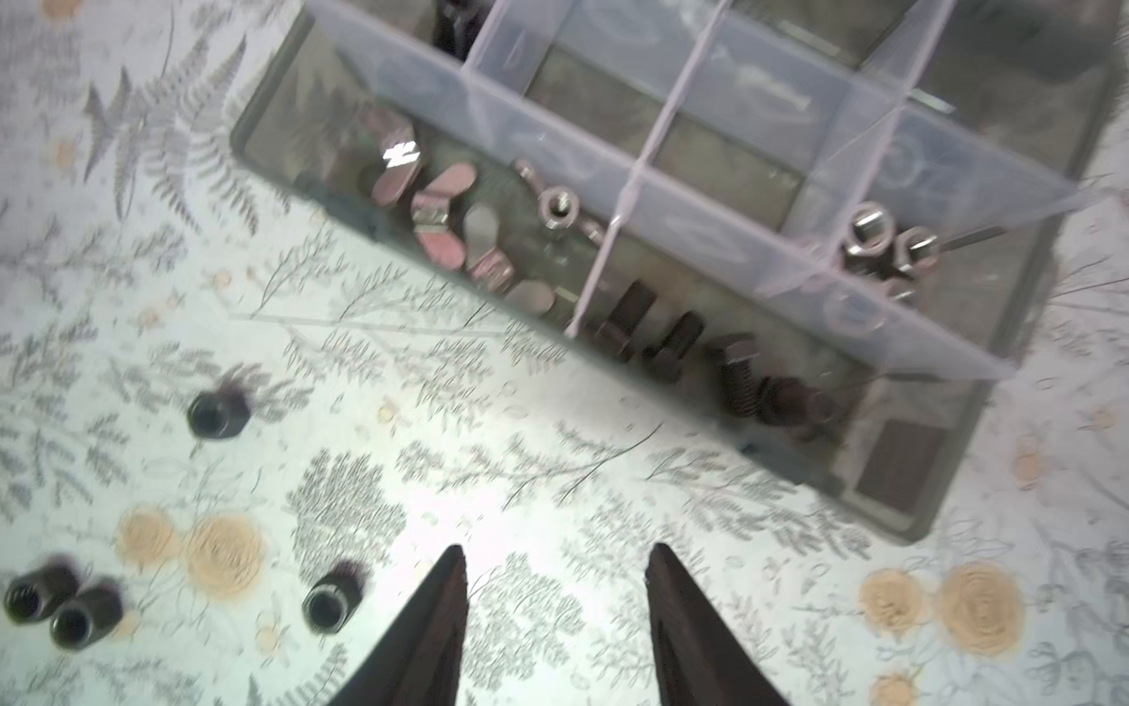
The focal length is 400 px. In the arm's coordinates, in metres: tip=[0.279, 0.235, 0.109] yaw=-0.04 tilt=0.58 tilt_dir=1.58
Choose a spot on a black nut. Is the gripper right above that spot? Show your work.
Black nut: pixel (88, 616)
Going straight down, the gripper lands at: (560, 481)
Error right in the picture ≈ -0.216 m
Error up in the picture ≈ -0.053 m
Picture right, in the arm's axes = (cos(yaw), sin(yaw)) = (cos(-0.04), sin(-0.04)) = (0.999, -0.040)
Picture up, in the arm's axes = (-sin(yaw), cos(yaw)) = (0.040, 0.999)
Move = error right × picture right + error up × picture up = -0.216 × (0.999, -0.040) + (-0.053) × (0.040, 0.999) = (-0.218, -0.044) m
New position = tip + move = (0.279, 0.235) + (-0.218, -0.044) = (0.061, 0.191) m
Length of the move = √((-0.218)² + (-0.044)²) = 0.222 m
Lined up (within 0.02 m)? 0.222 ≥ 0.02, so no
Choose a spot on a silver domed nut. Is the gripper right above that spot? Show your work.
Silver domed nut: pixel (915, 243)
Going straight down, the gripper lands at: (560, 481)
Error right in the picture ≈ 0.170 m
Error up in the picture ≈ 0.105 m
Picture right, in the arm's axes = (cos(yaw), sin(yaw)) = (cos(-0.04), sin(-0.04)) = (0.999, -0.040)
Picture up, in the arm's axes = (-sin(yaw), cos(yaw)) = (0.040, 0.999)
Move = error right × picture right + error up × picture up = 0.170 × (0.999, -0.040) + 0.105 × (0.040, 0.999) = (0.174, 0.098) m
New position = tip + move = (0.279, 0.235) + (0.174, 0.098) = (0.453, 0.333) m
Length of the move = √(0.174² + 0.098²) = 0.200 m
Lined up (within 0.02 m)? 0.200 ≥ 0.02, so no
